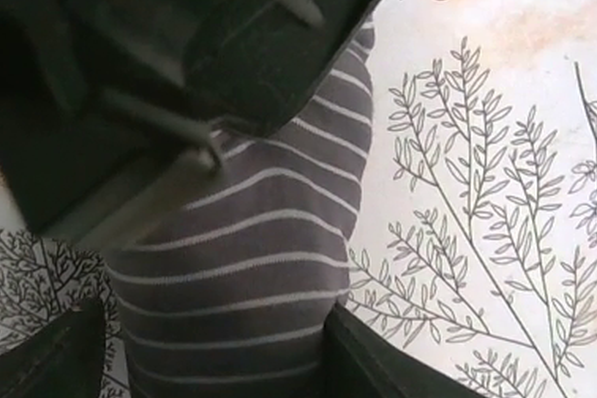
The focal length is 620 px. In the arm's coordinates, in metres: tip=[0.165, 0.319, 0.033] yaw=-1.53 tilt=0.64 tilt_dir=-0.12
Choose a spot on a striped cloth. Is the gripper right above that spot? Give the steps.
Striped cloth: pixel (228, 292)
Going straight down, the gripper lands at: (206, 312)
Offset right in the image ≈ 0.001 m
Offset up in the image ≈ 0.017 m
Image right, in the arm's axes = (cos(yaw), sin(yaw)) = (cos(-1.53), sin(-1.53)) = (0.041, -0.999)
Image up, in the arm's axes = (-sin(yaw), cos(yaw)) = (0.999, 0.041)
Move = offset right * image right + offset up * image up = 0.001 * (0.041, -0.999) + 0.017 * (0.999, 0.041) = (0.017, 0.000) m
New position = tip + move = (0.165, 0.319) + (0.017, 0.000) = (0.182, 0.319) m
Distance to move = sqrt(0.017^2 + 0.000^2) = 0.017 m
Lined up (within 0.02 m)? 0.017 < 0.02, so yes
